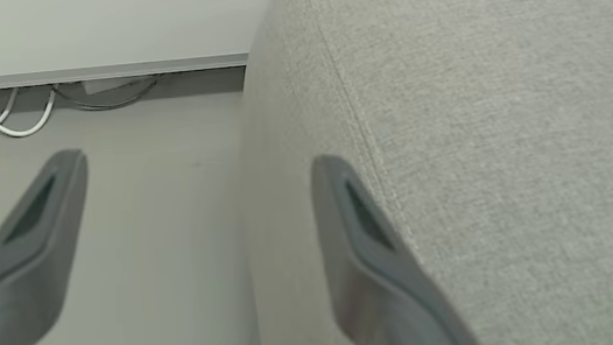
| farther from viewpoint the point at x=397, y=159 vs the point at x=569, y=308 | The point at x=397, y=159 |
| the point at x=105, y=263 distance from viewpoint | 60.7 centimeters |
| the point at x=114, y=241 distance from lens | 63.0 centimeters |
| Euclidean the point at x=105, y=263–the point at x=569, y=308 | 51.2 centimeters |
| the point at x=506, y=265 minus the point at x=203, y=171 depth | -50.9 centimeters |
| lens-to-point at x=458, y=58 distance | 29.4 centimeters |
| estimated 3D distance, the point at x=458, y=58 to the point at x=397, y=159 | 7.0 centimeters |
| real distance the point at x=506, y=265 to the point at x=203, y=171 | 54.7 centimeters |
